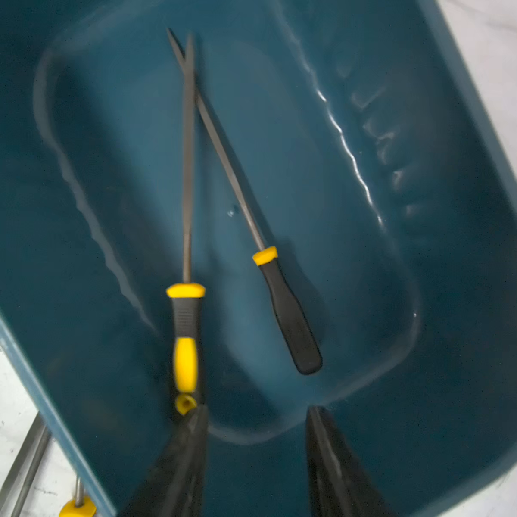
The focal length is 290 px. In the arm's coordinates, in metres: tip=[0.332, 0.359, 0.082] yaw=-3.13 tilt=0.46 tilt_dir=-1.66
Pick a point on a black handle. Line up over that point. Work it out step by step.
Black handle: at (286, 313)
Where the gripper would land: (255, 358)
Gap right in the picture: about 0.014 m
Gap up in the picture: about 0.025 m
Picture right, in the arm's axes = (cos(yaw), sin(yaw)) = (cos(-3.13), sin(-3.13)) = (-1.000, -0.012)
Picture up, in the arm's axes = (-sin(yaw), cos(yaw)) = (0.012, -1.000)
Move = gap right * picture right + gap up * picture up = 0.014 * (-1.000, -0.012) + 0.025 * (0.012, -1.000) = (-0.014, -0.025) m
Target = tip + move = (0.332, 0.359) + (-0.014, -0.025) = (0.318, 0.334) m
Distance to move = sqrt((-0.014)^2 + (-0.025)^2) = 0.029 m
Lined up before the move (within 0.02 m)? 0.029 >= 0.02, so no
